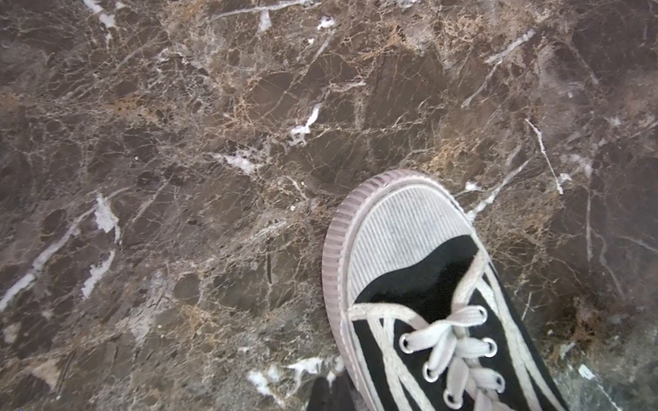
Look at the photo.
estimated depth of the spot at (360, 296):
15.0 centimeters.
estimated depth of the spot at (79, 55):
19.3 centimeters.
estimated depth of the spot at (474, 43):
22.3 centimeters.
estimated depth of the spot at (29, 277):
17.0 centimeters.
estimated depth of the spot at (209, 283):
17.9 centimeters.
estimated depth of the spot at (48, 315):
16.7 centimeters.
